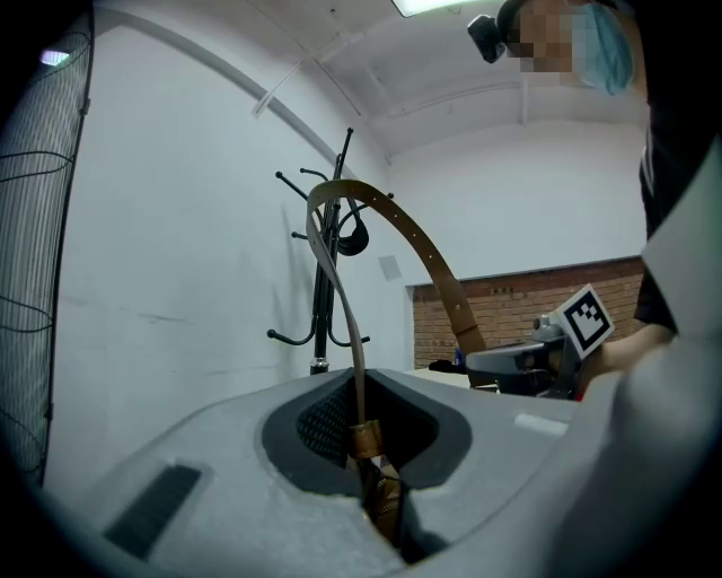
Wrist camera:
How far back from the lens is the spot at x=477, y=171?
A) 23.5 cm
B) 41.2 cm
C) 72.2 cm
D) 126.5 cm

D) 126.5 cm

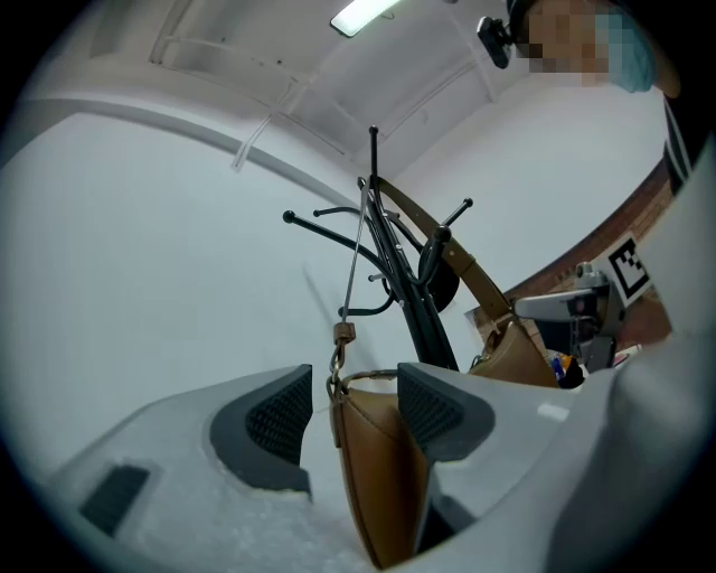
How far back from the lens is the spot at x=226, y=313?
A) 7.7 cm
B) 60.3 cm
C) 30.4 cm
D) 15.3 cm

C) 30.4 cm

